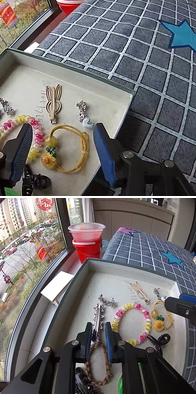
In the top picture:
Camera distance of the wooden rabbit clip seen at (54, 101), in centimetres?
18.0 cm.

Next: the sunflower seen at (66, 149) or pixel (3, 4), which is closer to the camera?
The sunflower seen at (66, 149).

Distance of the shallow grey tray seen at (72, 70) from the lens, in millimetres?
174 mm.

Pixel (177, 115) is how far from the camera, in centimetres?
17.1 cm.

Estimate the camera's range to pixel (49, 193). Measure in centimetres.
13.0 cm.

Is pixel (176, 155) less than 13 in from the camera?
Yes.

